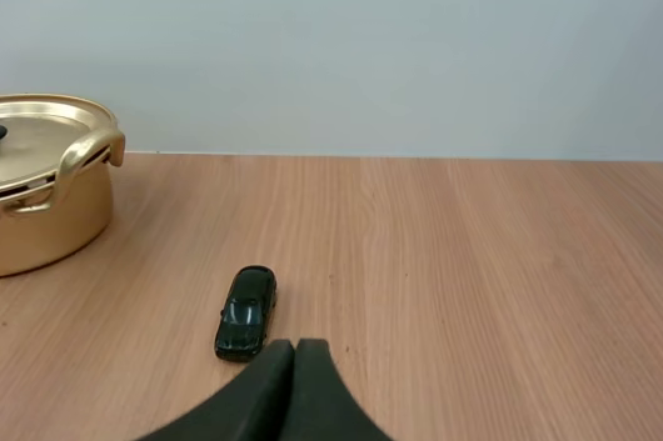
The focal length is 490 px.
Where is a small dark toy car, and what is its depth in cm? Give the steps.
Position in the image: (245, 317)
Endpoints: (224, 306), (269, 320)
Size in the image = √((269 − 224)² + (320 − 306)²) = 47 px
Physical size ≈ 2.8 cm
Distance = focal length × physical size / size in the image = 490 × 2.8 / 47 = 29.2 cm
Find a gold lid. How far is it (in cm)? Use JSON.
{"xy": [43, 124], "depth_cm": 35.1}
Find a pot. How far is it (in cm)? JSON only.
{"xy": [31, 155], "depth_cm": 31.1}
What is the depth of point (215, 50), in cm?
42.5
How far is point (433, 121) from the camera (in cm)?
46.6
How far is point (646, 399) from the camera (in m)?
0.258
